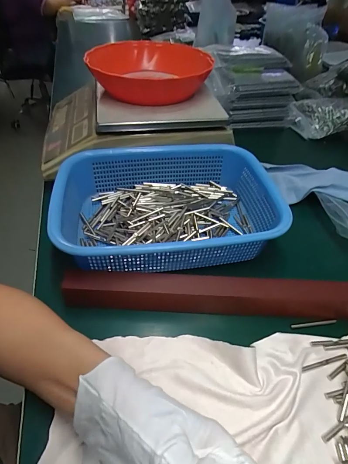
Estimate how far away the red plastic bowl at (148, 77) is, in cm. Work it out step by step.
Edges: (83, 61), (213, 61)
True size ≈ 23.1 cm
Size in the image = 213 - 83 = 130 px
Focal length ≈ 280 px
Depth = focal length * true size / size in the image = 280 * 23.1 / 130 = 49.8 cm
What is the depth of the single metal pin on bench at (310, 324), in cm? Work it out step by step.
Edges: (290, 327), (336, 321)
True size ≈ 5.3 cm
Size in the image = sqrt((336 - 290)^2 + (327 - 321)^2) = 46 px
Depth = focal length * true size / size in the image = 280 * 5.3 / 46 = 32.3 cm
